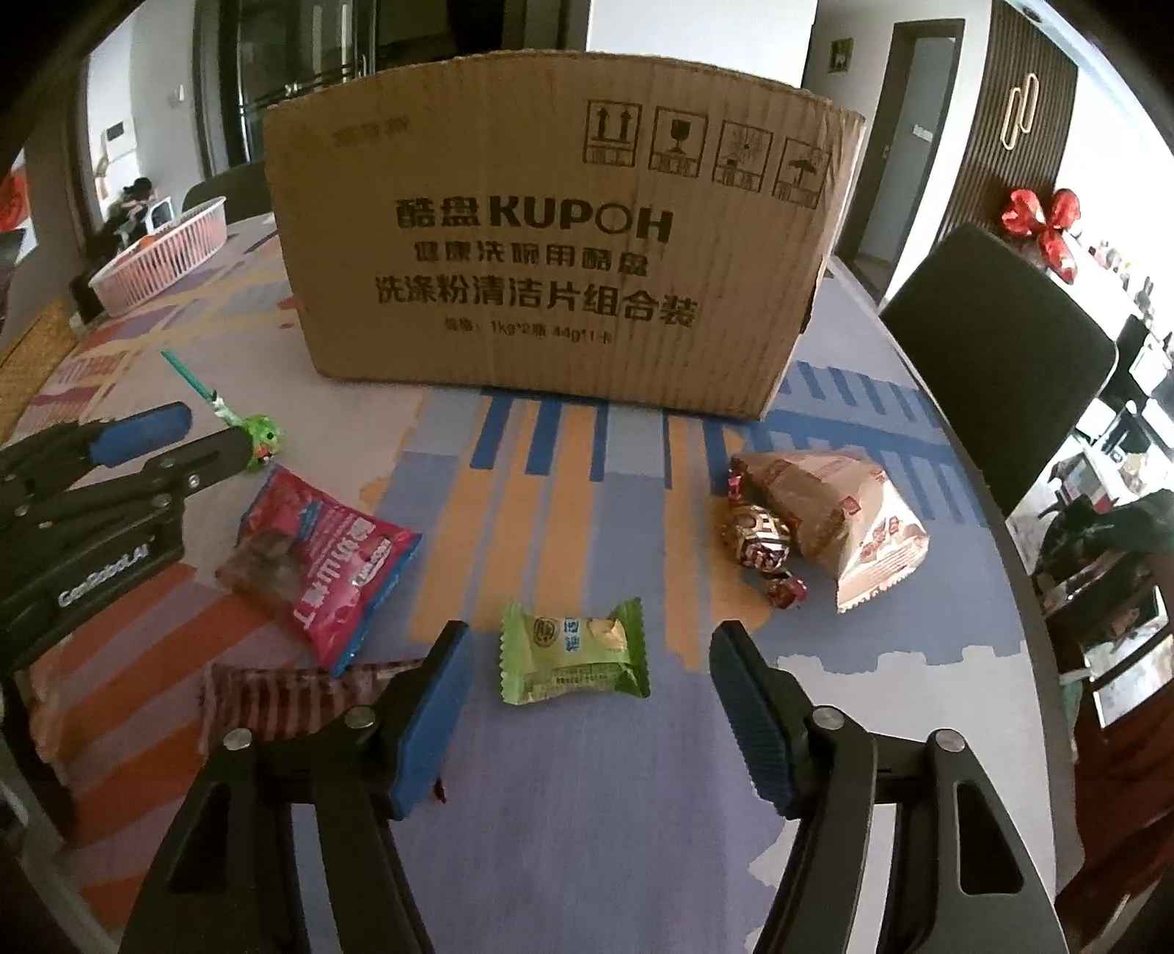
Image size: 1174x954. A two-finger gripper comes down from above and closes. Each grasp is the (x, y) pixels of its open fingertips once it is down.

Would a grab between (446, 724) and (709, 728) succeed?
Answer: No

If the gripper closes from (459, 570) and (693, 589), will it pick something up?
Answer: No

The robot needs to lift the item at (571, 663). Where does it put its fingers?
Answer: [[572, 588], [574, 737]]

